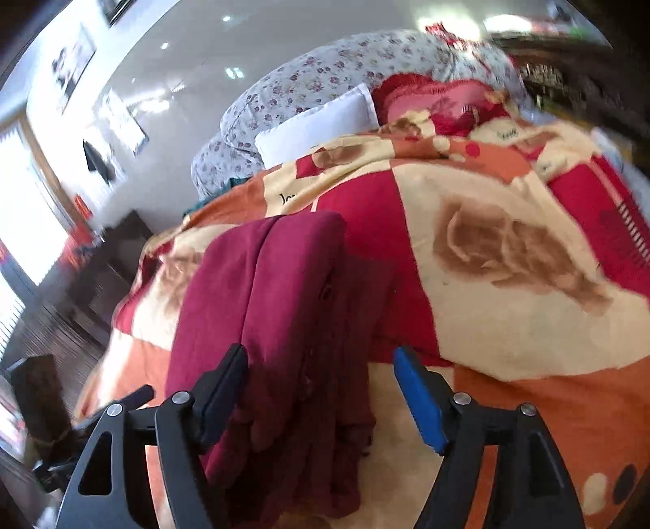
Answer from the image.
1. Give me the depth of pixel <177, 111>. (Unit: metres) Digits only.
0.947
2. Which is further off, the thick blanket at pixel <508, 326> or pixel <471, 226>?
pixel <471, 226>
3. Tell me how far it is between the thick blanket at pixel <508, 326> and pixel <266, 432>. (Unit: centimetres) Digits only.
16.5
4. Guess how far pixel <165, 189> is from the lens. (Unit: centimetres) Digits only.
133.3
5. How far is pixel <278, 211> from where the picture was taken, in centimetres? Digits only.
44.2
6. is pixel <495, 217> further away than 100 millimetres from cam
Yep.
